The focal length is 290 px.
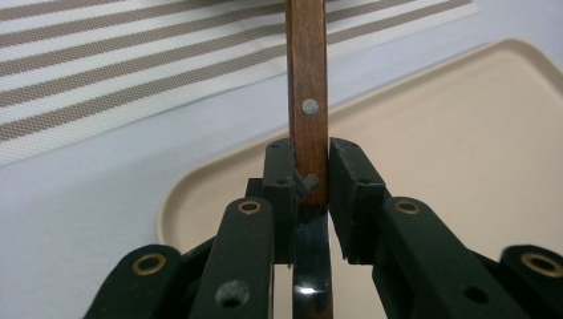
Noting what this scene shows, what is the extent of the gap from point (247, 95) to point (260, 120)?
2.2 centimetres

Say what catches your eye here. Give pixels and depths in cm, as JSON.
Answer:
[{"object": "riveted handle", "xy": [306, 85], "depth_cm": 10.2}, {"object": "dark blade", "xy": [312, 265], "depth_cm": 9.4}]

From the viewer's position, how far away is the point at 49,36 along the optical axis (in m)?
0.192

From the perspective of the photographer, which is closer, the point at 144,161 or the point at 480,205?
the point at 144,161

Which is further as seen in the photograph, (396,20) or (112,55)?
(396,20)

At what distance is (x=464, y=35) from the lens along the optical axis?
0.966 feet

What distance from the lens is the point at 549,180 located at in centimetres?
23.2

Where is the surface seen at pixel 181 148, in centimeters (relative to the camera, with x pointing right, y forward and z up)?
(-6.3, 18.1, 0.7)

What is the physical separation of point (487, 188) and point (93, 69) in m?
0.292

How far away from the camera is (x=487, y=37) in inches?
11.87

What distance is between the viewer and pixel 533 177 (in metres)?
0.230

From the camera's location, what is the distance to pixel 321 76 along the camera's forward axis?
0.334 feet

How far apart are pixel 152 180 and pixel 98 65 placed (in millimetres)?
91

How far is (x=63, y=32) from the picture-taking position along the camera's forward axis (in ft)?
0.640

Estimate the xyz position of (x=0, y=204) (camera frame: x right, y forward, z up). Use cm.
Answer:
(-14.6, 14.9, -2.3)

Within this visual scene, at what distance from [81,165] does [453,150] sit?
255 millimetres

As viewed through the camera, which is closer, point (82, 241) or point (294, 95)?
point (294, 95)

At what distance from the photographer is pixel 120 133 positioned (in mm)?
177
